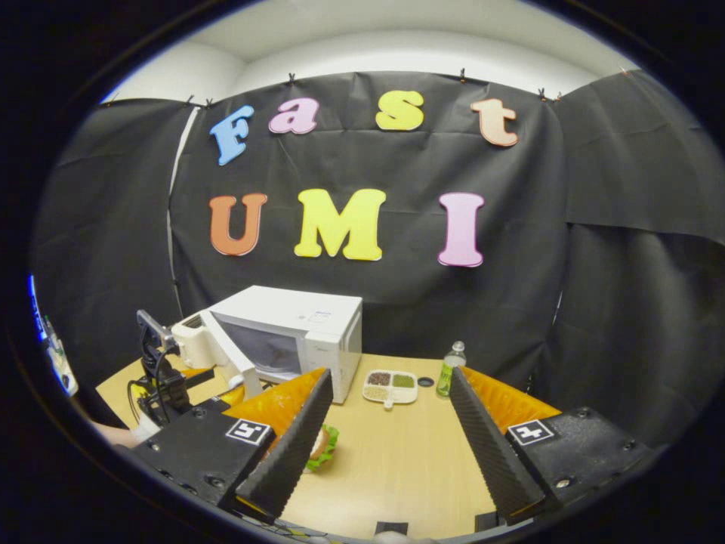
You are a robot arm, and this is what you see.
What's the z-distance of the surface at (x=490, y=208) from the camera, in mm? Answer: 763 millimetres from the camera.
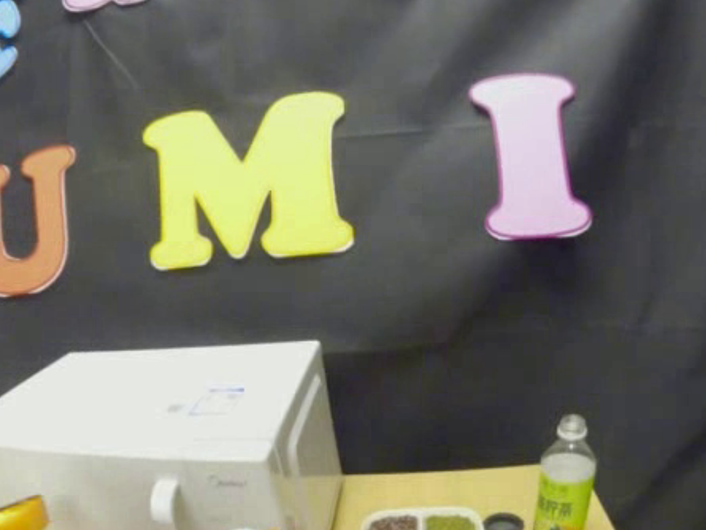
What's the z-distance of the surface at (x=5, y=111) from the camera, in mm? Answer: 836 millimetres from the camera.
